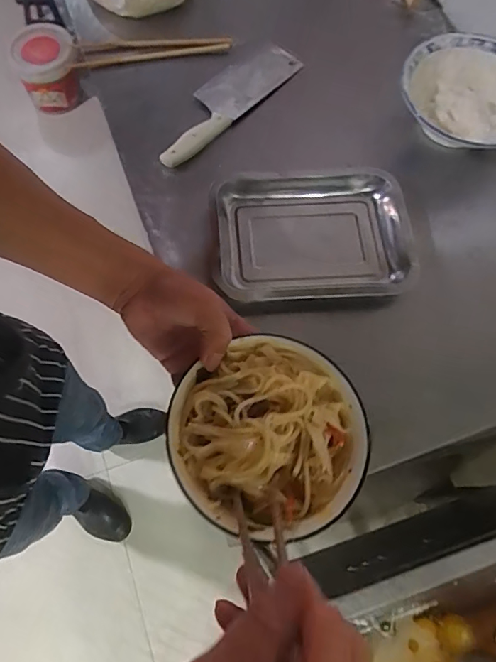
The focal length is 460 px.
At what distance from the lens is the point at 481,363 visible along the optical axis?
0.81 m

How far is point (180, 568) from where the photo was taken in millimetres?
1242

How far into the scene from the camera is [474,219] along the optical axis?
705 millimetres

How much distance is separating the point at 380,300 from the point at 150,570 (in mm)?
1020

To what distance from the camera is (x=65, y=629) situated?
117.0 centimetres

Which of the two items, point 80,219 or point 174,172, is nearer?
point 80,219

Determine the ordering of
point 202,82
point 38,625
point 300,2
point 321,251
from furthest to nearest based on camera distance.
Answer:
point 38,625 > point 300,2 > point 202,82 > point 321,251

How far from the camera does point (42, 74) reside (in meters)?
1.39

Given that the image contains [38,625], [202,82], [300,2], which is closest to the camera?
[202,82]

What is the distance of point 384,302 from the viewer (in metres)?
0.60

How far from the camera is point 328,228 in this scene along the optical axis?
2.036 feet

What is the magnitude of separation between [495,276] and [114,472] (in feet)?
3.43

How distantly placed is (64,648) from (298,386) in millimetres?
1192

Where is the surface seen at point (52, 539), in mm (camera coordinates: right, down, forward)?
(-524, 551, 1221)

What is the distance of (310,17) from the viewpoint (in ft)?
2.53

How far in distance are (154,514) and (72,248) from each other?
1073 mm

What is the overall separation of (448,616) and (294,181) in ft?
1.99

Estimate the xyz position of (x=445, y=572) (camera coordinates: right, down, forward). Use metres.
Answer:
(0.240, 0.294, 0.613)

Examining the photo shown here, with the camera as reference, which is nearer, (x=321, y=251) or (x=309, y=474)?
(x=309, y=474)

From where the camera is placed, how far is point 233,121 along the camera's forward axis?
26.31 inches

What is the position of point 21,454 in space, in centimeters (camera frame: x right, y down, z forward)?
(-26.4, 14.3, 52.4)

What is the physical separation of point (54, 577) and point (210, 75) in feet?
4.06

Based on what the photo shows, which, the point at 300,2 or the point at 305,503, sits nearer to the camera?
the point at 305,503
